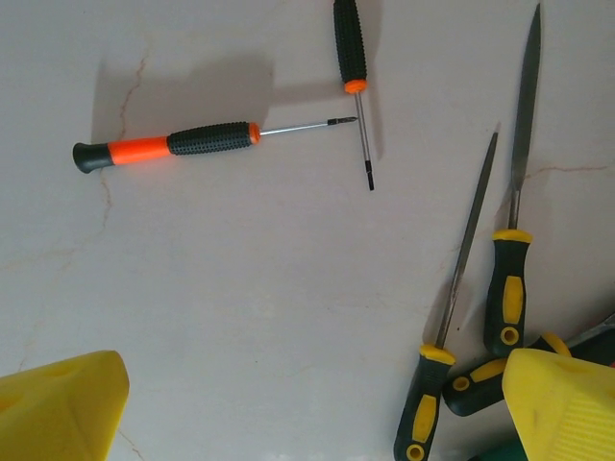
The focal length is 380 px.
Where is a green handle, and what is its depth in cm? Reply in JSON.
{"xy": [504, 316], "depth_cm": 17.5}
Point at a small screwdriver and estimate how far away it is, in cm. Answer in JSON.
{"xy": [225, 136], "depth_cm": 18.7}
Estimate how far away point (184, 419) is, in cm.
20.2
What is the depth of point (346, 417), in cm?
19.6
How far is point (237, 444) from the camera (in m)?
0.200
